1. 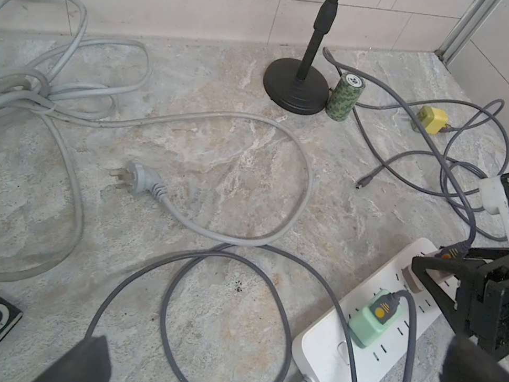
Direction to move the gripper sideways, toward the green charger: right.
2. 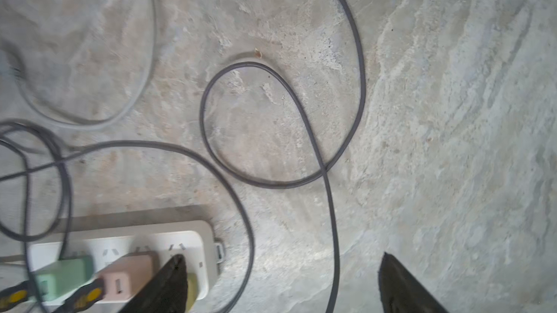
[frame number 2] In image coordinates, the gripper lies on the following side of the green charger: right.
